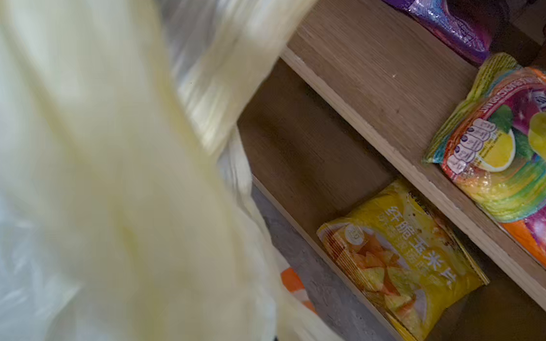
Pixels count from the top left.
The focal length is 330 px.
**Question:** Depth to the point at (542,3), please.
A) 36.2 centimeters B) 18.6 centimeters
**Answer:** A) 36.2 centimeters

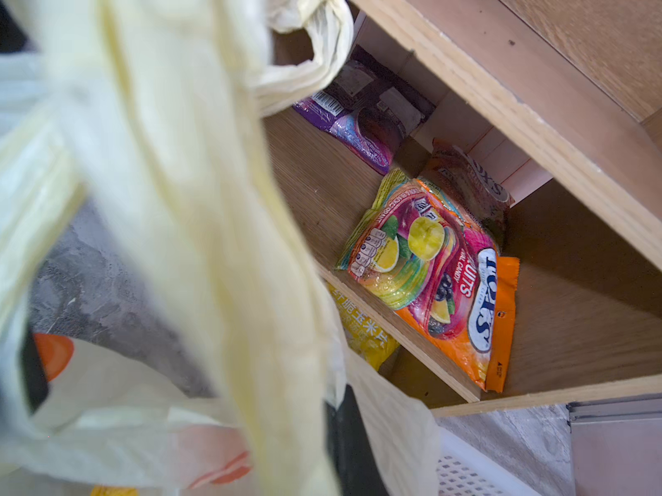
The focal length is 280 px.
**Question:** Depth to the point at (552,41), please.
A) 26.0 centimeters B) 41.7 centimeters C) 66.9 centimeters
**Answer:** A) 26.0 centimeters

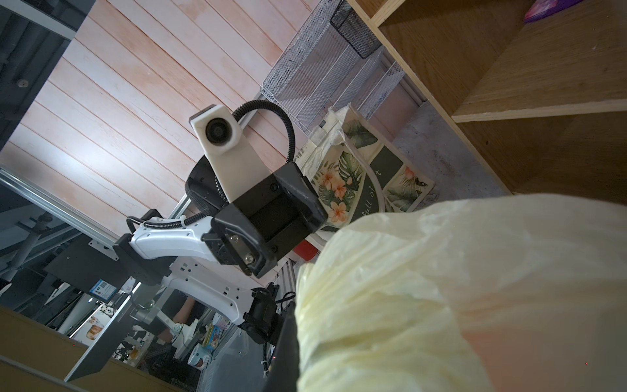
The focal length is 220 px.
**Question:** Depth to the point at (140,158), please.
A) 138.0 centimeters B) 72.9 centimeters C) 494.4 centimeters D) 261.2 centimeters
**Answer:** B) 72.9 centimeters

